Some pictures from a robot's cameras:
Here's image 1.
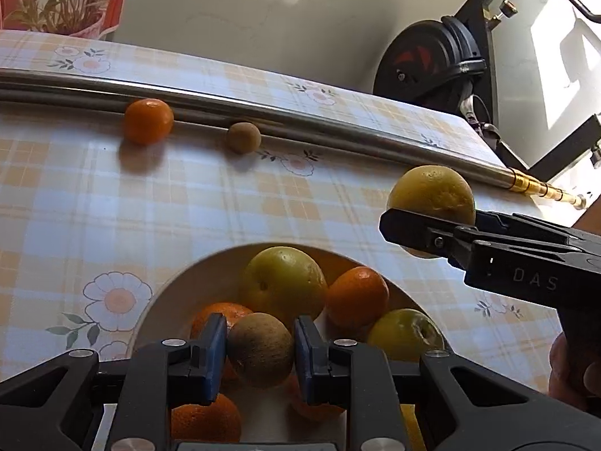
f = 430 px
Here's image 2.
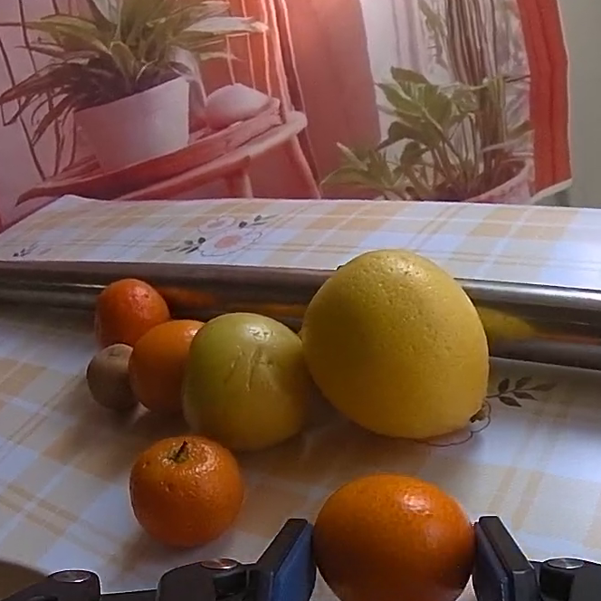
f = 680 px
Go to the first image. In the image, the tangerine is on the left.
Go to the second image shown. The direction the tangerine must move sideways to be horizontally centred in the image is left.
